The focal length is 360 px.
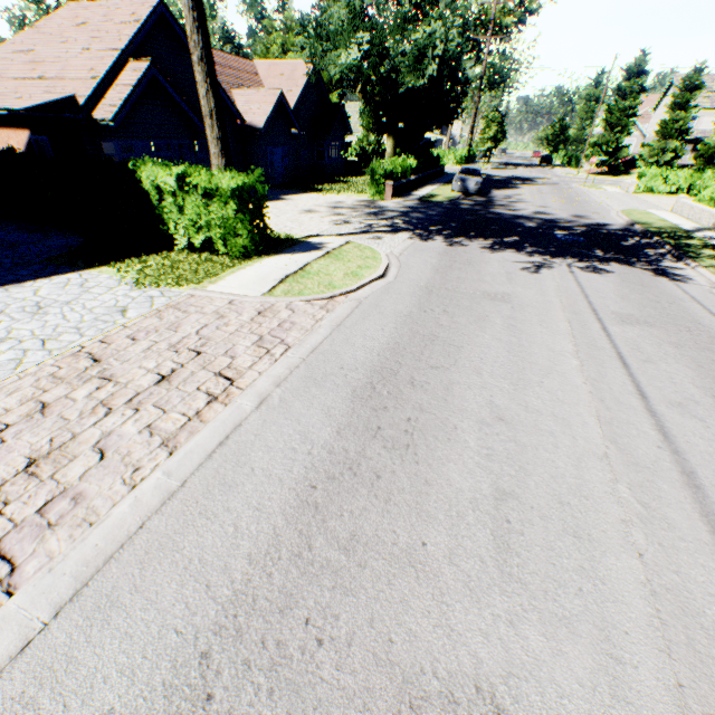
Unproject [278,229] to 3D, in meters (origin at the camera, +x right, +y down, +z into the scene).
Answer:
(-2.99, -4.86, 13.59)

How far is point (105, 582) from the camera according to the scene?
290 centimetres

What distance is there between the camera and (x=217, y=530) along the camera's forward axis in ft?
10.9

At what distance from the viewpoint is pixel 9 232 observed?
1158 cm

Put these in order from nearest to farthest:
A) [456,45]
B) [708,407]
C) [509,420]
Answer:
[509,420] < [708,407] < [456,45]

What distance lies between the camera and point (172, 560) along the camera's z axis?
3.07m

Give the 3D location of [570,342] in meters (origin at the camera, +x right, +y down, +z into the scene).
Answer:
(4.05, -0.29, 6.80)

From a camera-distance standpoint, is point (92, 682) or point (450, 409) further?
point (450, 409)

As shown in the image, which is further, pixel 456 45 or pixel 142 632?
pixel 456 45

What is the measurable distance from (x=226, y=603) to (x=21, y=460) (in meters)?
2.87

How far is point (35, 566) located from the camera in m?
2.95

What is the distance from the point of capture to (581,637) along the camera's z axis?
2.73 metres

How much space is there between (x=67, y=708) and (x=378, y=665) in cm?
200

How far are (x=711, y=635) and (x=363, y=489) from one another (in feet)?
9.72

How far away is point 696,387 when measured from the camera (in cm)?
568

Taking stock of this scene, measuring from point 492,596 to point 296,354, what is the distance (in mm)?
4194

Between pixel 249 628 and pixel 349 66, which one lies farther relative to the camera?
pixel 349 66

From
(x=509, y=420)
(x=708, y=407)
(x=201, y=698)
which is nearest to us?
(x=201, y=698)

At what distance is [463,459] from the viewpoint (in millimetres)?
4180

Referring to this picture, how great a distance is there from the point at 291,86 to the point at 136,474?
1250 inches

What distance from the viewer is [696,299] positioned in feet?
29.9

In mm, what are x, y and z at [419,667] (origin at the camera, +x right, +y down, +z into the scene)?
(439, 2195, 2531)

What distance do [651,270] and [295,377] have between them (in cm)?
1197
